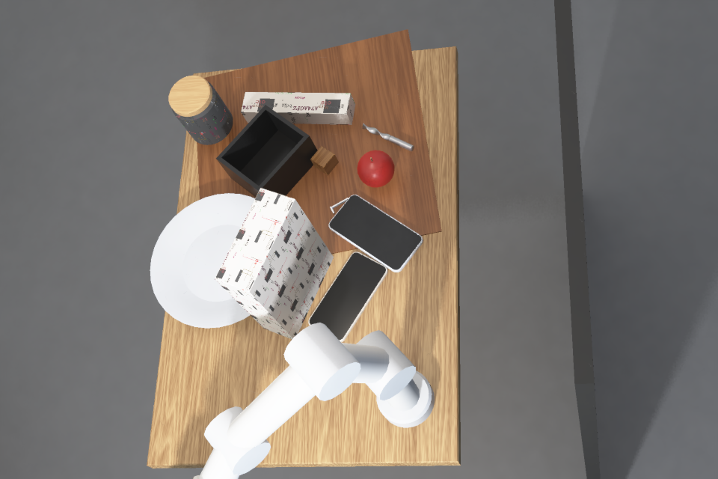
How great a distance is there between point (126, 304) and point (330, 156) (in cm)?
98.9

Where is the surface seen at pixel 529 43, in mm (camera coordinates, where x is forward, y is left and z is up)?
(2517, -432, 497)

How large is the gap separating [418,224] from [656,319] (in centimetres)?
77.5

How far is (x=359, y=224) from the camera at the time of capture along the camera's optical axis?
5.483 ft

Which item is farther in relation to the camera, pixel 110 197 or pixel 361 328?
pixel 110 197

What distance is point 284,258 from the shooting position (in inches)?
58.75

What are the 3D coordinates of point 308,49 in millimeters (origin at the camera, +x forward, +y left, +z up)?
(2669, 136, 513)

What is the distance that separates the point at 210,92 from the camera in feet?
5.655

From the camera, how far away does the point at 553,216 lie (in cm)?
231.4

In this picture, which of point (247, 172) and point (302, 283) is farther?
point (247, 172)

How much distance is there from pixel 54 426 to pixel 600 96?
1548 millimetres

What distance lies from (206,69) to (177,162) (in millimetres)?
288

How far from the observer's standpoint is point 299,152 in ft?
5.544

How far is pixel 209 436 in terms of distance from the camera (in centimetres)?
140.2

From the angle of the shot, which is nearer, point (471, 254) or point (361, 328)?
point (361, 328)

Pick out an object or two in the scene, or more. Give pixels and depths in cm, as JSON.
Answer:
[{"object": "bin", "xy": [267, 153], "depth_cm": 177.7}, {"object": "box", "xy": [302, 106], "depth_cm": 175.5}]

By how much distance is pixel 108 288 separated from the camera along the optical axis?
2.515 metres

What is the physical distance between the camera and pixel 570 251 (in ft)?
3.579
